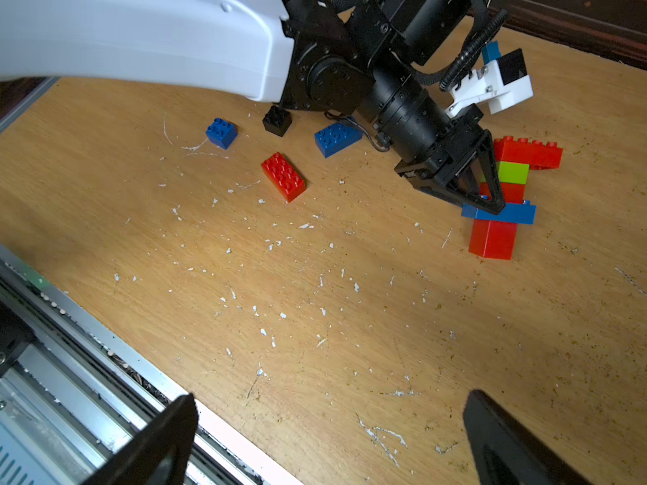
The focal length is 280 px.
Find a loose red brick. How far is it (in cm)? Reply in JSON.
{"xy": [283, 176], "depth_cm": 38.5}
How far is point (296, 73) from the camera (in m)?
0.225
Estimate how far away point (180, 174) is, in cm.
42.3
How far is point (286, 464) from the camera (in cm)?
29.5
